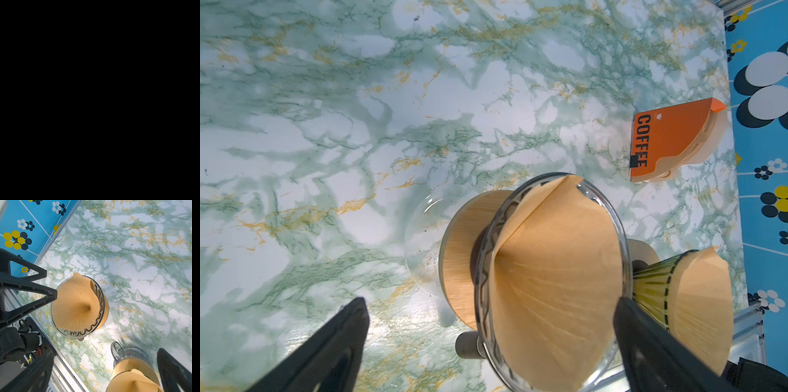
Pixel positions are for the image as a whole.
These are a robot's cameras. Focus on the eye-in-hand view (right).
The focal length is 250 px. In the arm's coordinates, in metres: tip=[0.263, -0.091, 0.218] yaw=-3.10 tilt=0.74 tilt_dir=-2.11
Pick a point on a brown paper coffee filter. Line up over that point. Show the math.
Brown paper coffee filter: pixel (554, 275)
Where the gripper would land: (403, 238)
Error right in the image: about 0.081 m
Error up in the image: about -0.011 m
Image right, in the arm's axes = (cos(yaw), sin(yaw)) = (cos(-3.10), sin(-3.10)) = (-0.999, -0.042)
Image up, in the arm's axes = (-sin(yaw), cos(yaw)) = (0.042, -0.999)
Move = error right * image right + error up * image up = 0.081 * (-0.999, -0.042) + (-0.011) * (0.042, -0.999) = (-0.081, 0.008) m
Goal = tip + move = (0.263, -0.091) + (-0.081, 0.008) = (0.182, -0.083) m
Length of the move = sqrt((-0.081)^2 + 0.008^2) = 0.081 m
Lined up before the move (within 0.02 m)? 0.081 >= 0.02, so no
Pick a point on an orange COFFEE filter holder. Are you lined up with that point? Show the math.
Orange COFFEE filter holder: pixel (667, 139)
Where the gripper would land: (403, 238)
Error right in the image: about 0.391 m
Error up in the image: about 0.127 m
Image right, in the arm's axes = (cos(yaw), sin(yaw)) = (cos(-3.10), sin(-3.10)) = (-0.999, -0.042)
Image up, in the arm's axes = (-sin(yaw), cos(yaw)) = (0.042, -0.999)
Move = error right * image right + error up * image up = 0.391 * (-0.999, -0.042) + 0.127 * (0.042, -0.999) = (-0.385, -0.143) m
Goal = tip + move = (0.263, -0.091) + (-0.385, -0.143) = (-0.122, -0.234) m
Length of the move = sqrt((-0.385)^2 + (-0.143)^2) = 0.411 m
Lined up (within 0.02 m)? 0.411 >= 0.02, so no
